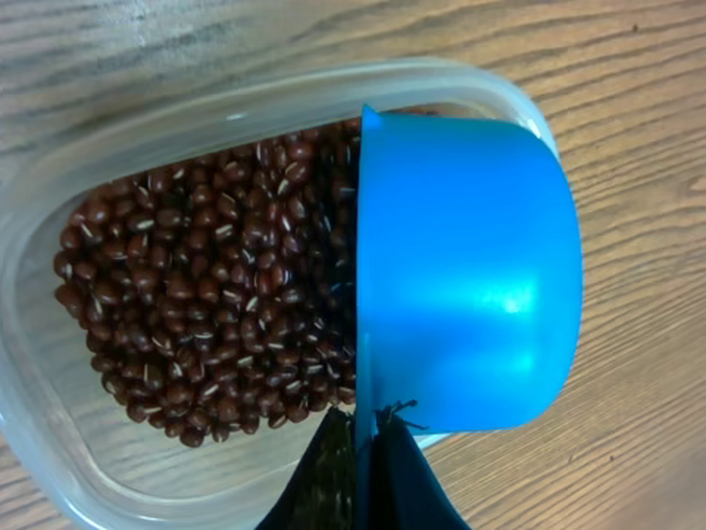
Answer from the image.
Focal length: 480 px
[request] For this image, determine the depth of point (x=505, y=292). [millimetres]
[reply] It's roughly 96 millimetres from the lens.
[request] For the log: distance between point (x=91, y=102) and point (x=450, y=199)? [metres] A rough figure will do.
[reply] Around 0.13 metres.
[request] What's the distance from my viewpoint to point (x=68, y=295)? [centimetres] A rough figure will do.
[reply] Approximately 13 centimetres.
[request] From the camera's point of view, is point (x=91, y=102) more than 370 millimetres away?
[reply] no
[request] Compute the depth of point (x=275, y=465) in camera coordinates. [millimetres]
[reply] Approximately 229 millimetres.
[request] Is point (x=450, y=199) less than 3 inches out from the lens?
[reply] no
